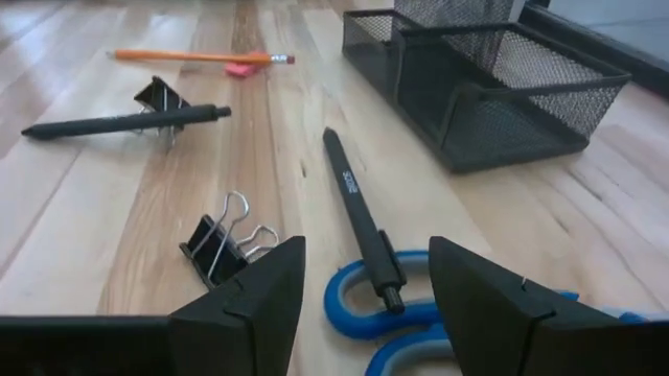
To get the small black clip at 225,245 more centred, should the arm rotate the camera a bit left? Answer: Yes
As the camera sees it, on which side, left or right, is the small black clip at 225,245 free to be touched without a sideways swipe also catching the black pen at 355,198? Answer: Left
